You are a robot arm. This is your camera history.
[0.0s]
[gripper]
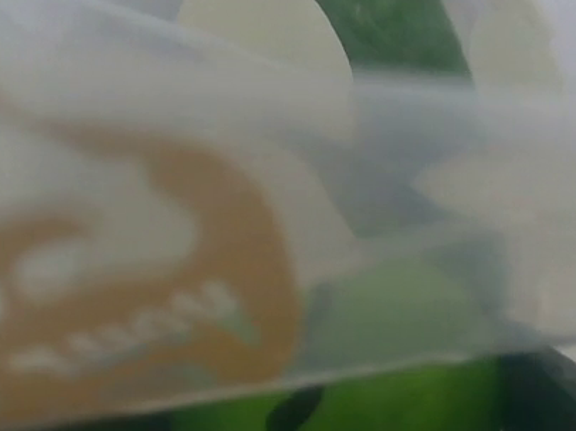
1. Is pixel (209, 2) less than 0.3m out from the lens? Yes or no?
yes
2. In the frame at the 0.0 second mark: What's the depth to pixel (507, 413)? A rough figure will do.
The range from the camera to pixel (507, 413) is 0.12m.
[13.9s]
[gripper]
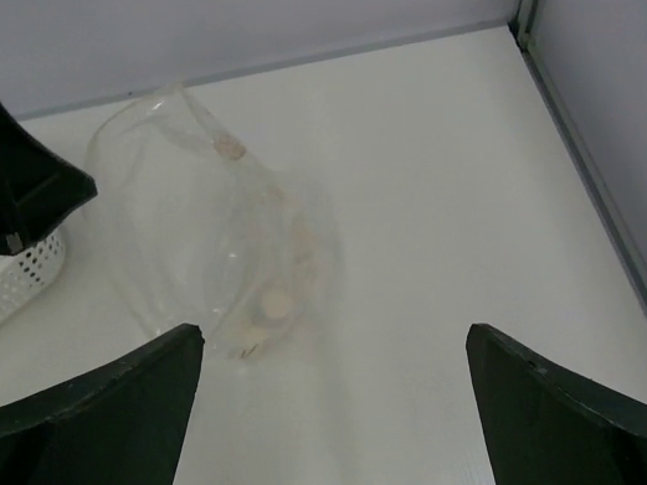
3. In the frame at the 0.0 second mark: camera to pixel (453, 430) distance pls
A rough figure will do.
The image puts pixel (453, 430) at a depth of 0.10m.
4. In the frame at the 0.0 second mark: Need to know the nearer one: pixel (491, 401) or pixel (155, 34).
Between pixel (491, 401) and pixel (155, 34), the one more in the foreground is pixel (491, 401).
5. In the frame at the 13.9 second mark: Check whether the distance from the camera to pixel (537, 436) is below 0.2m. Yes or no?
yes
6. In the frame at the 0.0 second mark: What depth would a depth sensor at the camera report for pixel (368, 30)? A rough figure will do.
The distance between the lens and pixel (368, 30) is 0.16m.
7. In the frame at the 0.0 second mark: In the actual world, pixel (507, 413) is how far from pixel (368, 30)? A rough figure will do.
Going straight from pixel (507, 413) to pixel (368, 30) covers 0.11m.
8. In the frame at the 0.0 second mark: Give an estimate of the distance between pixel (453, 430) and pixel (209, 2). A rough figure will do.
The estimated distance from pixel (209, 2) to pixel (453, 430) is 0.13m.
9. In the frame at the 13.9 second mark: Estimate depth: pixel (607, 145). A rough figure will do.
Pixel (607, 145) is at a depth of 0.53m.
